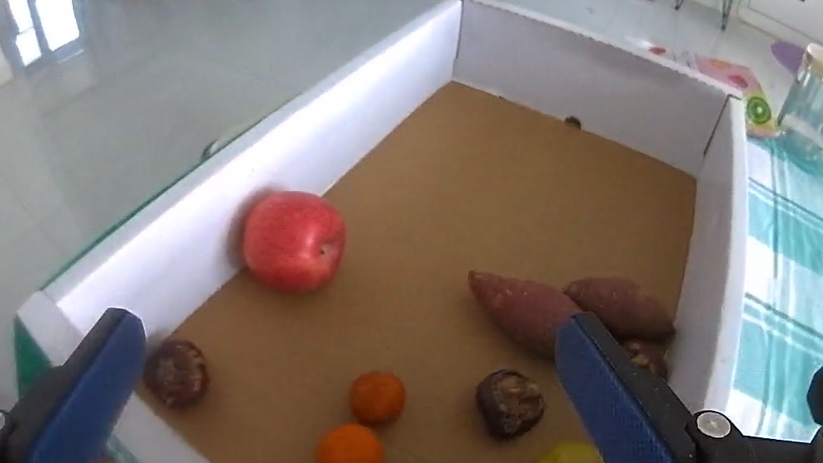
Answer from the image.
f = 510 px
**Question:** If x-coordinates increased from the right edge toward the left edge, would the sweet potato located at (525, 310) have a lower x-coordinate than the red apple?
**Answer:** Yes

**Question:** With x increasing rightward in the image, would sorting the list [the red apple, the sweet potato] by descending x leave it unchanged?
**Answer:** No

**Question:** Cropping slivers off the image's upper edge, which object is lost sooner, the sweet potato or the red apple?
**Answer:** The red apple

